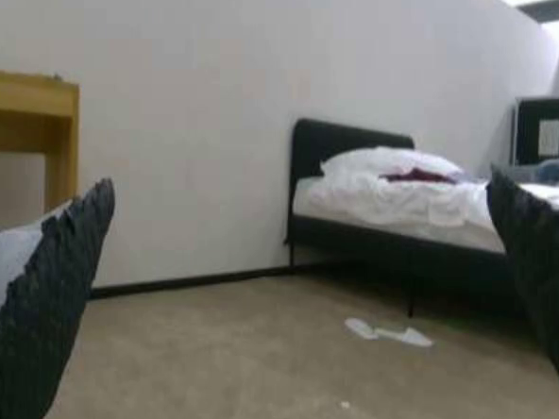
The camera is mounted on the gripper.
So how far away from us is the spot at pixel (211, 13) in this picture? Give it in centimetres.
272.2 cm
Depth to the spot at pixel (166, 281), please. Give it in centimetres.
259.1 cm
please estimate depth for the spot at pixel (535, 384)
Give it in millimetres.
1738 mm
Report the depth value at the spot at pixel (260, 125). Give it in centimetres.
300.0 cm
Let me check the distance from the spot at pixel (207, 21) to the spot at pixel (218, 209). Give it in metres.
0.849 m
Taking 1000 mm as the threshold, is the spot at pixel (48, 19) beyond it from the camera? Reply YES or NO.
YES
